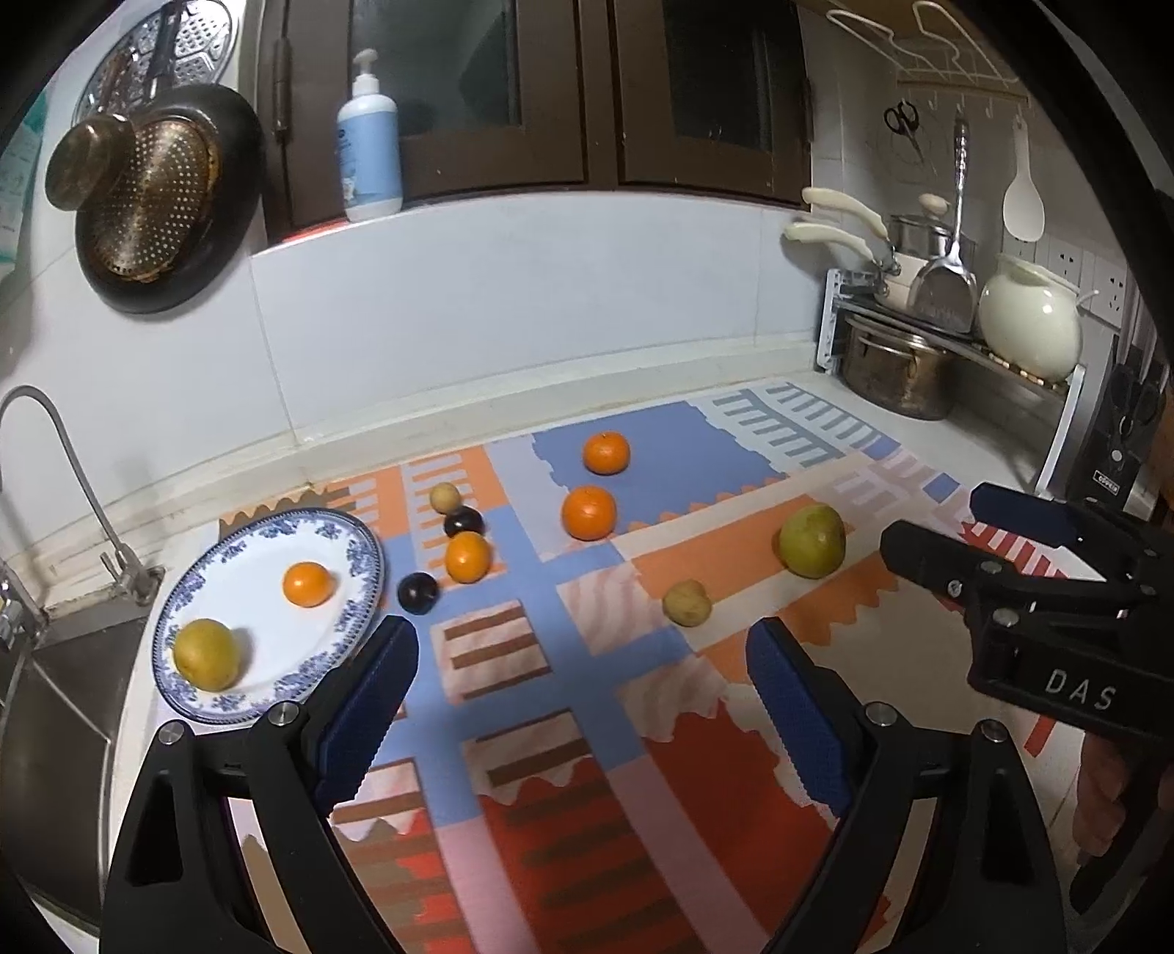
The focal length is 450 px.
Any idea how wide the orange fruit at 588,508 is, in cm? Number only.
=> 3.9
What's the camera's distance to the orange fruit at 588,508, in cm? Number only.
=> 31.6
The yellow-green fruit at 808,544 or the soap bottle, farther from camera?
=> soap bottle
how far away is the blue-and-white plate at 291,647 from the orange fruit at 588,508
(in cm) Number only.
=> 23.1
